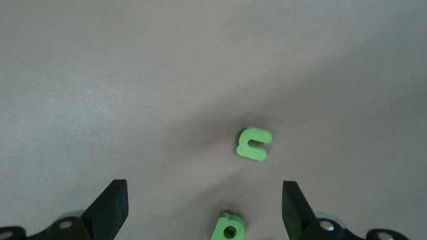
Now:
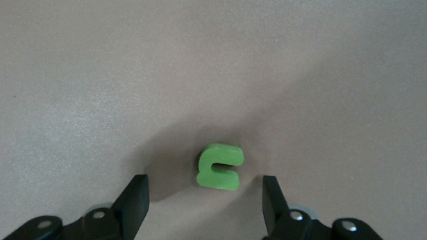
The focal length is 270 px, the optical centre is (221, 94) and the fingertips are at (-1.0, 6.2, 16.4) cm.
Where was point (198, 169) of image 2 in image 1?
[238, 142]
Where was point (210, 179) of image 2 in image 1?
[245, 151]
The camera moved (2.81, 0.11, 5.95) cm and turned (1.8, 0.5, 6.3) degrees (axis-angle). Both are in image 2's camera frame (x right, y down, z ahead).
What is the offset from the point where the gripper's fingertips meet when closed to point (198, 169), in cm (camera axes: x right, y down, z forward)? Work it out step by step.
Match in image 1: (238, 142)
Lens distortion: small
Corrected for the turn = (238, 142) rotated by (-1.8, -0.5, -6.3) degrees = (241, 149)
Shift in x = 241 - 198 = 43 px
Pixels from centre = 241 - 221 = 20 px
Depth = (focal length * move right - pixels from centre * move ahead) / shift = (270 * 2.81 - 20 * 5.95) / 43 = (758.7 - 119) / 43 = 639.7 / 43 = 14.9 cm
Right of the camera = (x - centre x) * depth / focal length = (198 - 221) * 14.9 / 270 = -1.3 cm
Down from the camera = (y - centre y) * depth / focal length = (169 - 94) * 14.9 / 270 = 4.1 cm
From the fingertips = (right, down, depth) - fingertips = (-1.3, 4.1, 14.9) - (-1.0, 6.2, 16.4) = (-0.3, -2.1, -1.5) cm
Between the fingers? no
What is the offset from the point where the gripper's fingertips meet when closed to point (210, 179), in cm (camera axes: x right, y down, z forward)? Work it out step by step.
Match in image 1: (245, 151)
Lens distortion: small
Corrected for the turn = (245, 151) rotated by (-1.8, -0.5, -6.3) degrees = (249, 157)
Shift in x = 249 - 210 = 39 px
Pixels from centre = 249 - 221 = 28 px
Depth = (focal length * move right - pixels from centre * move ahead) / shift = (270 * 2.81 - 28 * 5.95) / 39 = (758.7 - 166.6) / 39 = 592.1 / 39 = 15.2 cm
Right of the camera = (x - centre x) * depth / focal length = (210 - 221) * 15.2 / 270 = -0.6 cm
Down from the camera = (y - centre y) * depth / focal length = (179 - 94) * 15.2 / 270 = 4.8 cm
From the fingertips = (right, down, depth) - fingertips = (-0.6, 4.8, 15.2) - (-1.0, 6.2, 16.4) = (0.4, -1.4, -1.2) cm
Between the fingers? maybe
